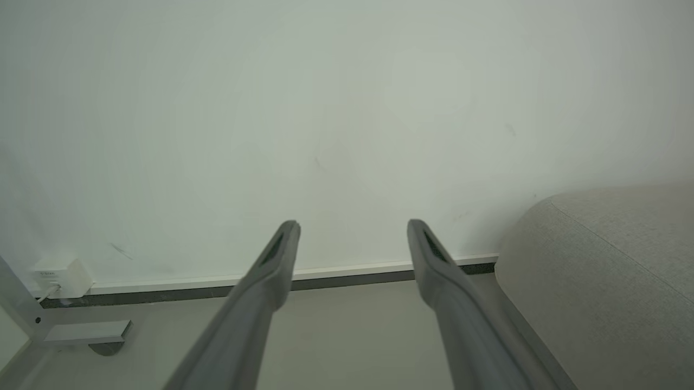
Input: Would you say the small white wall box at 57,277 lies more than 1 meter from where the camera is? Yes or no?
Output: No.
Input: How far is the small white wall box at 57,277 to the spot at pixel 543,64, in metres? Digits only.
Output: 1.150
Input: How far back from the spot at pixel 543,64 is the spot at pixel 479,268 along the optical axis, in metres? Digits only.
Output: 0.259
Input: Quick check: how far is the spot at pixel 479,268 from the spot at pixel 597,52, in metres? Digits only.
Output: 0.581
